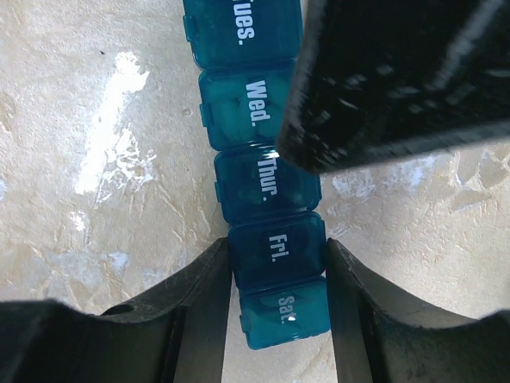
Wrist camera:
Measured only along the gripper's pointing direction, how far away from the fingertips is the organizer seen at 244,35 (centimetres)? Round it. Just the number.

4

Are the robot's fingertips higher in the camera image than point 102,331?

Yes

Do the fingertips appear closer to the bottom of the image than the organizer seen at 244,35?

Yes

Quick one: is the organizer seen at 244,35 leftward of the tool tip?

Yes

